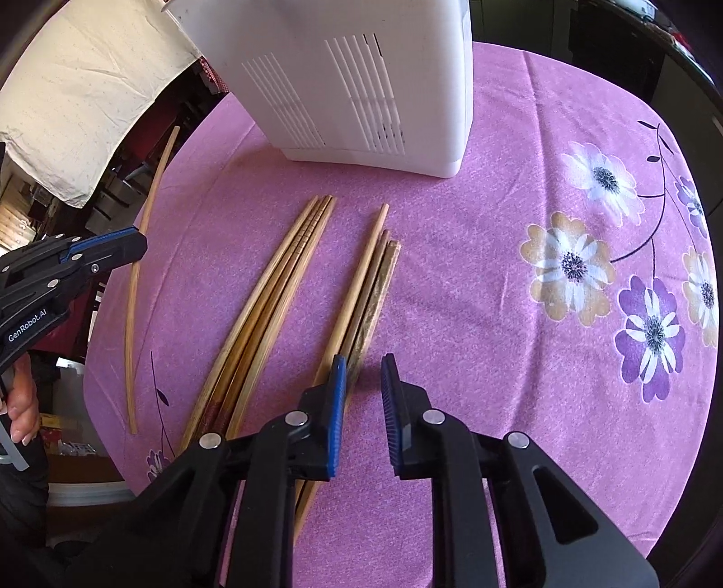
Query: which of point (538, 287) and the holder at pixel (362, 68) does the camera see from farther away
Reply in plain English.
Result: Point (538, 287) is the farther one.
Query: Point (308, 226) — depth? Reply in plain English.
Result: Roughly 16.7 centimetres from the viewpoint.
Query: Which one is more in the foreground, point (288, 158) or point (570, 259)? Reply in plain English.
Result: Point (570, 259) is closest.
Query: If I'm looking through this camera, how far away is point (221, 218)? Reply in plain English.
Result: I'd say 19.8 centimetres.
